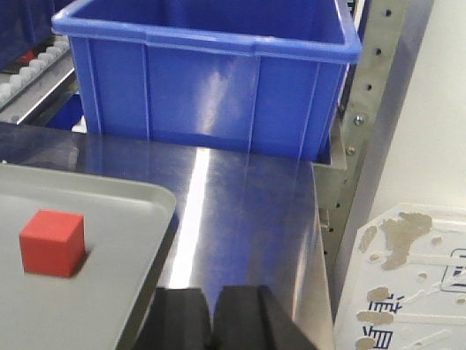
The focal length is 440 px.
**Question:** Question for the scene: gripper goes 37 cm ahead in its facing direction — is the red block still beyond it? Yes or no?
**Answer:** No.

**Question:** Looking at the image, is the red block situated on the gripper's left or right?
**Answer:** Left.

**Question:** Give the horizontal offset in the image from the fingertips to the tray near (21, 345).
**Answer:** 11.8 cm to the left.

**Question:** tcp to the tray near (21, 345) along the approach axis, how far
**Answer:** About 12.5 cm.

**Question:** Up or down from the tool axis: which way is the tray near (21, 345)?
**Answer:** Down.

